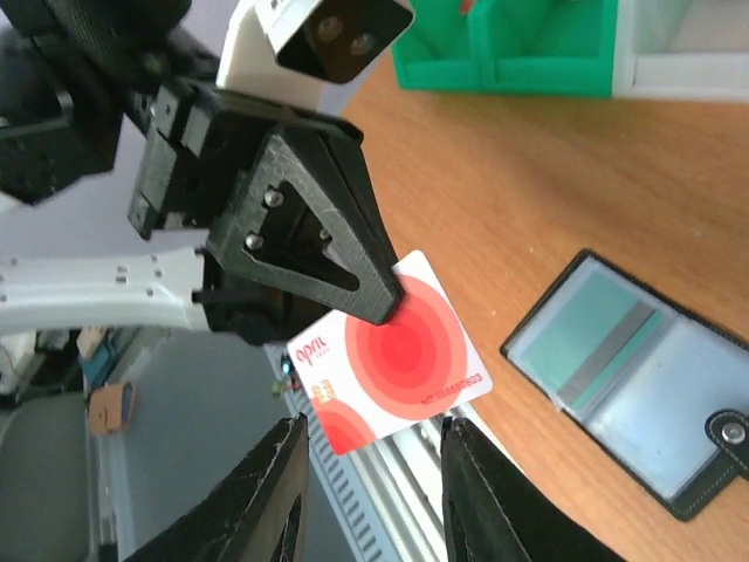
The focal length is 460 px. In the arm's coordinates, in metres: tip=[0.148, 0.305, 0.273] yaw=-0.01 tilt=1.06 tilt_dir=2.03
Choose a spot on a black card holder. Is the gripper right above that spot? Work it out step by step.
Black card holder: at (651, 377)
Going straight down, the gripper lands at: (643, 477)
Offset right in the image: about 0.017 m
Offset up in the image: about 0.058 m
Image right, in the arm's axes = (cos(yaw), sin(yaw)) = (cos(-0.01), sin(-0.01)) = (1.000, -0.010)
Image up, in the arm's axes = (-sin(yaw), cos(yaw)) = (0.010, 1.000)
Move = offset right * image right + offset up * image up = 0.017 * (1.000, -0.010) + 0.058 * (0.010, 1.000) = (0.018, 0.058) m
New position = tip + move = (0.148, 0.305) + (0.018, 0.058) = (0.166, 0.363) m
Length of the move = sqrt(0.018^2 + 0.058^2) = 0.061 m
Lined up (within 0.02 m)? 0.061 >= 0.02, so no
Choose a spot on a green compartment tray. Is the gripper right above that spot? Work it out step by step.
Green compartment tray: at (550, 47)
Going straight down, the gripper lands at: (643, 477)
Offset right in the image: about 0.005 m, after correcting for the viewing angle (in raw pixels, the point is left of the landing spot)
Offset up in the image: about 0.368 m
Image right, in the arm's axes = (cos(yaw), sin(yaw)) = (cos(-0.01), sin(-0.01)) = (1.000, -0.010)
Image up, in the arm's axes = (-sin(yaw), cos(yaw)) = (0.010, 1.000)
Move = offset right * image right + offset up * image up = 0.005 * (1.000, -0.010) + 0.368 * (0.010, 1.000) = (0.009, 0.368) m
New position = tip + move = (0.148, 0.305) + (0.009, 0.368) = (0.157, 0.673) m
Length of the move = sqrt(0.009^2 + 0.368^2) = 0.368 m
Lined up (within 0.02 m)? 0.368 >= 0.02, so no
